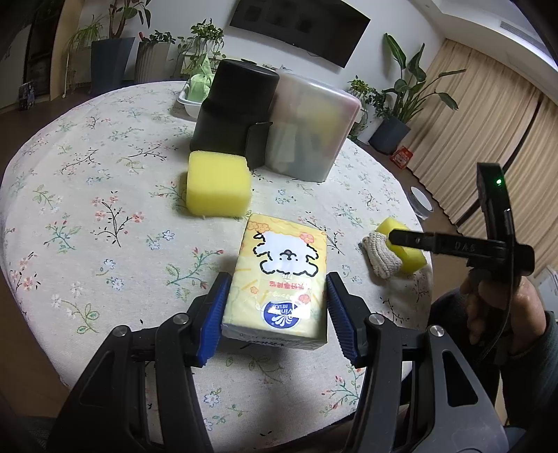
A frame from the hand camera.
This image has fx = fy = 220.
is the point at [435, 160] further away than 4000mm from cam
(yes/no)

No.

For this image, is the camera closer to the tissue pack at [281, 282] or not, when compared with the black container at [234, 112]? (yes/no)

Yes.

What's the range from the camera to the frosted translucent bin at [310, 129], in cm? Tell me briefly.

From where the picture was taken, the frosted translucent bin at [310, 129] is about 23.0cm away.

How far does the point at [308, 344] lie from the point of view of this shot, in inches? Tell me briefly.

The camera sees the point at [308, 344] at a depth of 3.8in.

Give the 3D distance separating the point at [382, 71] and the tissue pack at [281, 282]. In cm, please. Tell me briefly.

Measured in 3D, the distance from the point at [382, 71] to the tissue pack at [281, 282] is 297.9cm.

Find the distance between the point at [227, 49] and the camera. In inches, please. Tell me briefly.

The point at [227, 49] is at a depth of 59.8in.

